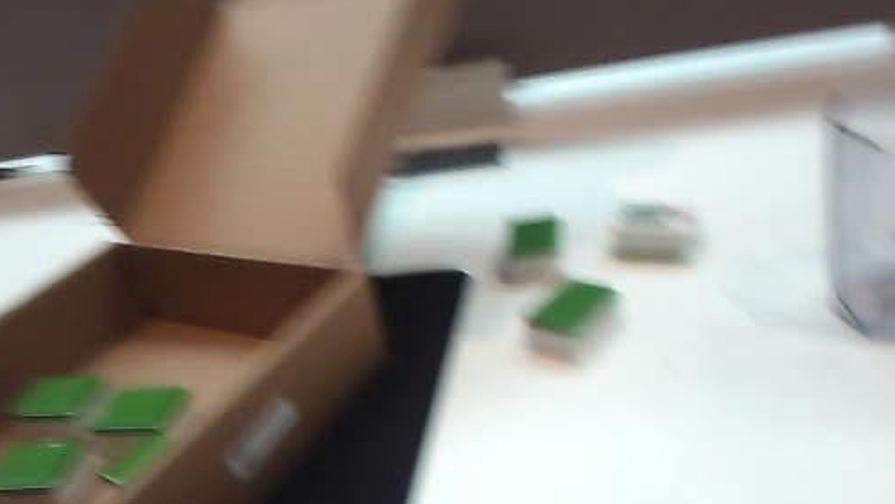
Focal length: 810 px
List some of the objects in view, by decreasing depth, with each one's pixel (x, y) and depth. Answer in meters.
- green small box: [538, 235]; 0.498 m
- white small box: [660, 232]; 0.471 m
- green small box: [65, 395]; 0.447 m
- green small box: [578, 304]; 0.425 m
- green small box: [139, 408]; 0.423 m
- green small box: [146, 451]; 0.394 m

